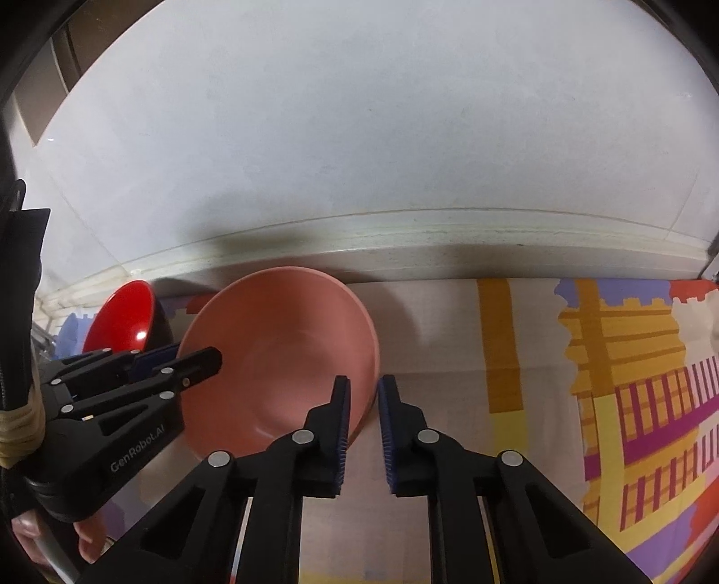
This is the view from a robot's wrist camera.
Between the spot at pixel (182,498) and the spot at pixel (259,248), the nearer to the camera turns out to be the spot at pixel (182,498).
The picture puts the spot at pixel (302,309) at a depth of 177 millimeters.
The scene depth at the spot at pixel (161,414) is 83 millimeters.
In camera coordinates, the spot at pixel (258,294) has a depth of 174 millimeters.
